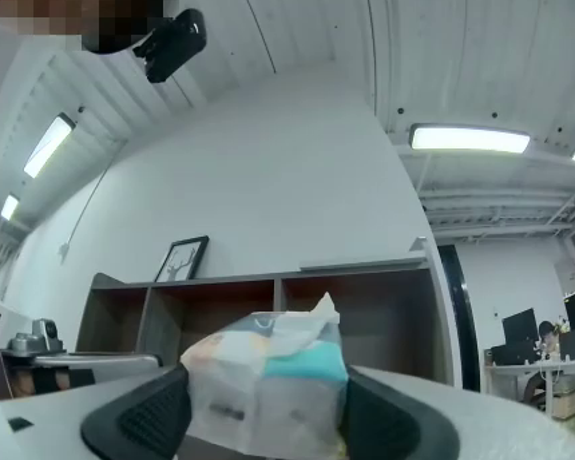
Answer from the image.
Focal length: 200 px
pack pixel: 266,392
